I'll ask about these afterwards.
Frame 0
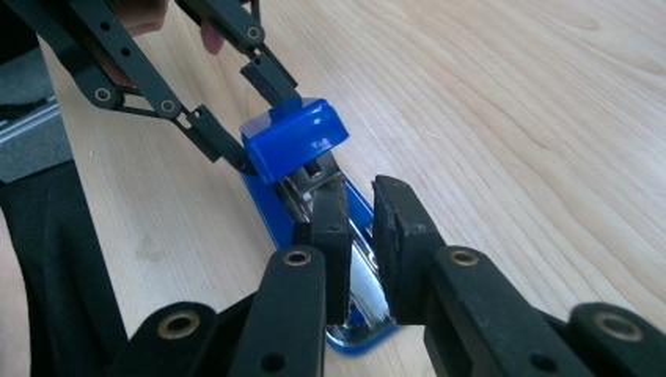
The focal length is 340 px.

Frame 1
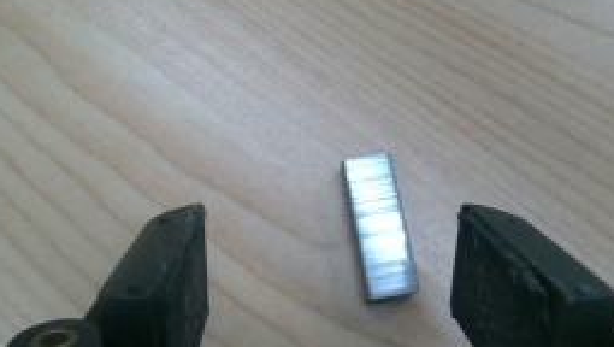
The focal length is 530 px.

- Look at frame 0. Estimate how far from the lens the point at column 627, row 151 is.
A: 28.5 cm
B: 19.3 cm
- B
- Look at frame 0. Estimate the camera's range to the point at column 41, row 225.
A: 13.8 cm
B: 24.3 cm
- B
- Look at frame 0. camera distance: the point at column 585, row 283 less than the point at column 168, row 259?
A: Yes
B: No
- A
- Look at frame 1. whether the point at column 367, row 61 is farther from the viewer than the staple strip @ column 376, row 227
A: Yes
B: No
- A
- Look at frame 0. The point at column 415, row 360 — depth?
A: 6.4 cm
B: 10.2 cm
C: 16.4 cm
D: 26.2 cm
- C
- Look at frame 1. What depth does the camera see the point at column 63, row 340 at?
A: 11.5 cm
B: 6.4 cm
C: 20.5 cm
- B
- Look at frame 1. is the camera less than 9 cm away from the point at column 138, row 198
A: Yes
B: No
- B
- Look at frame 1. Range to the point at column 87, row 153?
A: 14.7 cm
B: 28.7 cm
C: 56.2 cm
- A
